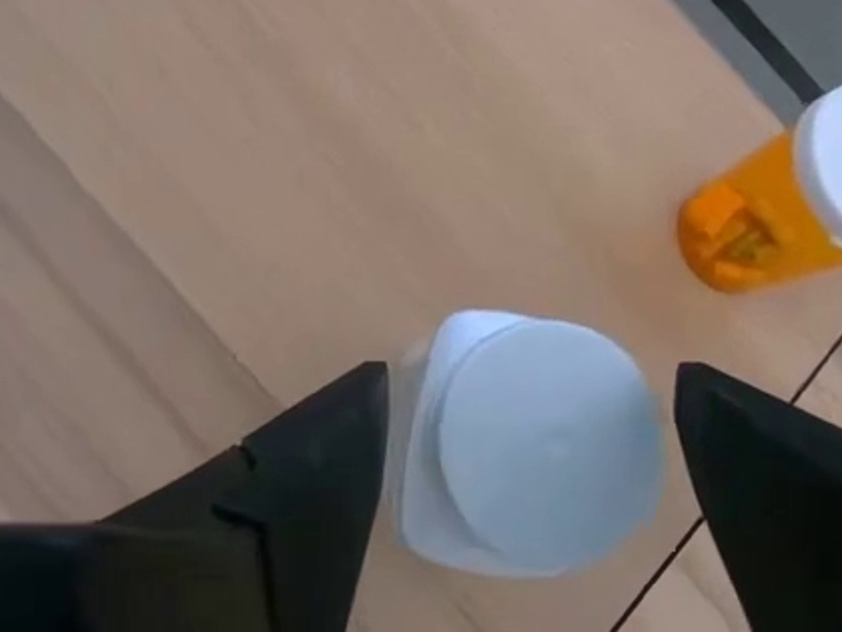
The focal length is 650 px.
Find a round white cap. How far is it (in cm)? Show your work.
Location: (548, 422)
Endpoints: (550, 322), (550, 566)
Size in pixels = 566 - 322 = 244 px
Actual size ≈ 4.0 cm
Distance from the camera = focal length × actual size / size in pixels = 650 × 4.0 / 244 = 10.7 cm
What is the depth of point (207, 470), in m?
0.068
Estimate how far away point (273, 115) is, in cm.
19.4
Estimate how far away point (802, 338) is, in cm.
22.3
